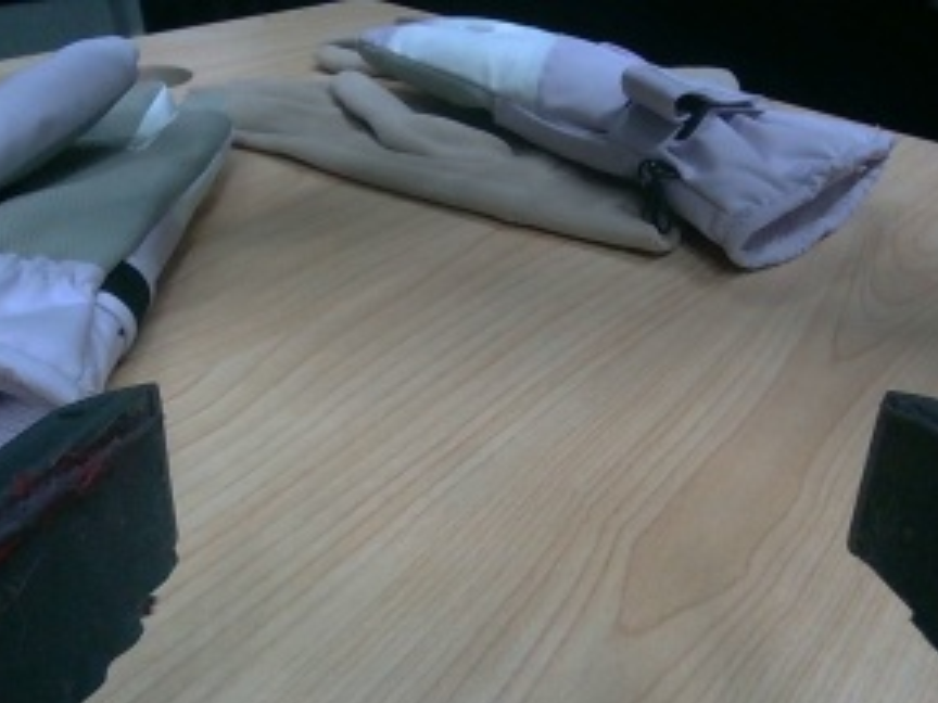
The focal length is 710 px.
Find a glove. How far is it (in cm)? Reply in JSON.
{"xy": [763, 170], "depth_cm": 25.2}
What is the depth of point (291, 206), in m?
0.285
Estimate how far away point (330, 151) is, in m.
0.328
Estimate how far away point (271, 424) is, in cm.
18.6
